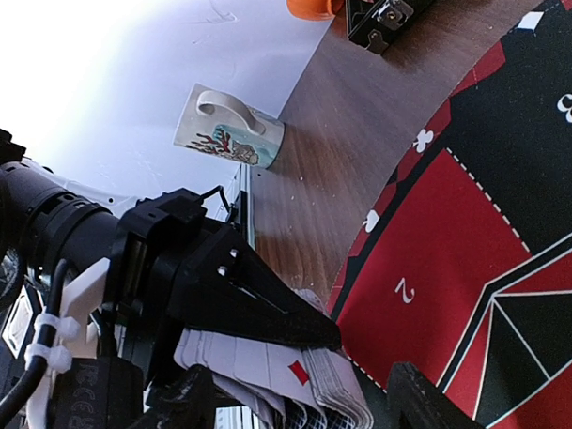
(1) How far is the point at (41, 273) from me, looking through this camera?
Solution: 4.6 inches
(2) hey which is further back, the point at (497, 160) or the point at (229, 89)
Solution: the point at (229, 89)
(3) The point at (158, 108) or the point at (227, 251), farther from camera?
Solution: the point at (158, 108)
(4) Could you estimate how far the point at (426, 287) is from the camera?
Solution: 5.5 inches
(5) Measure the straight-line distance from the point at (227, 251) to the point at (41, 273).
Solution: 3.6 inches
(6) Camera distance of the point at (365, 134)?
Solution: 9.3 inches
(7) I need the actual distance from the point at (426, 287) to the point at (229, 89), not the on-screen one.
Solution: 19.2 inches
